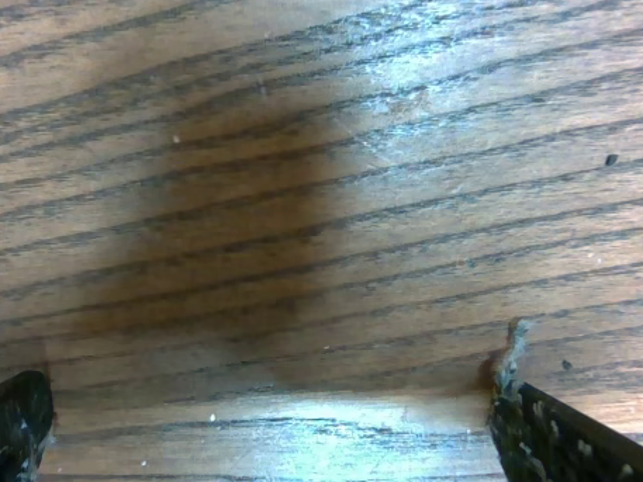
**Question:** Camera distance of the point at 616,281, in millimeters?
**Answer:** Around 97 millimeters.

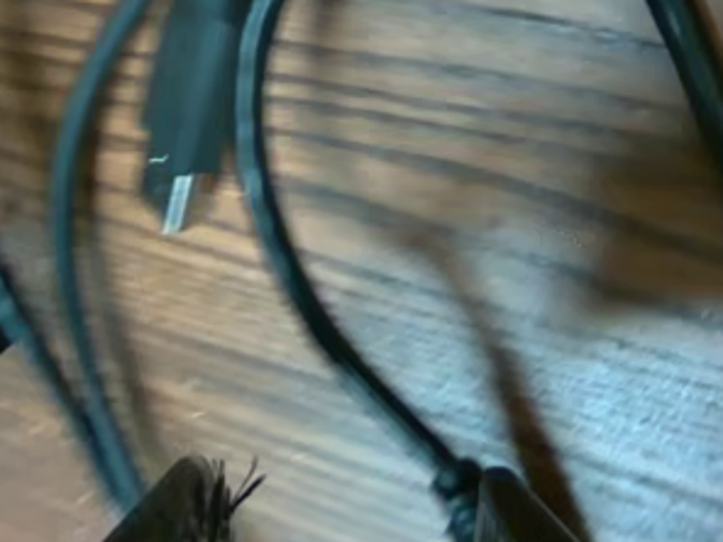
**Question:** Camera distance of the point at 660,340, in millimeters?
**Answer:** Around 106 millimeters.

